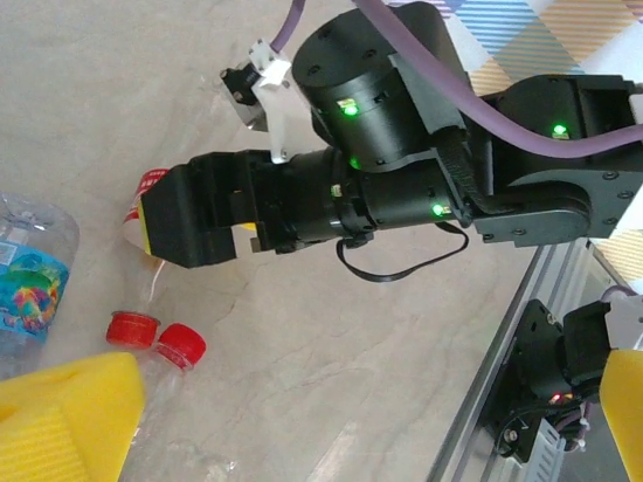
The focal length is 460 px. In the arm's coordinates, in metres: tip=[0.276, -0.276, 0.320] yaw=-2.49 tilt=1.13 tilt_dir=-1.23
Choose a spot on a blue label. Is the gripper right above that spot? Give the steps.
Blue label: at (32, 277)
Where the gripper would land: (126, 465)
Error right in the image ≈ -0.085 m
Error up in the image ≈ 0.088 m
Image right, in the arm's axes = (cos(yaw), sin(yaw)) = (cos(-2.49), sin(-2.49)) = (-0.795, -0.606)
Image up, in the arm's axes = (-sin(yaw), cos(yaw)) = (0.606, -0.795)
Move = error right · image right + error up · image up = -0.085 · (-0.795, -0.606) + 0.088 · (0.606, -0.795) = (0.121, -0.018) m
New position = tip + move = (0.276, -0.276) + (0.121, -0.018) = (0.397, -0.294) m
Length of the move = √(0.121² + (-0.018)²) = 0.122 m
Lined up (within 0.02 m)? 0.122 ≥ 0.02, so no
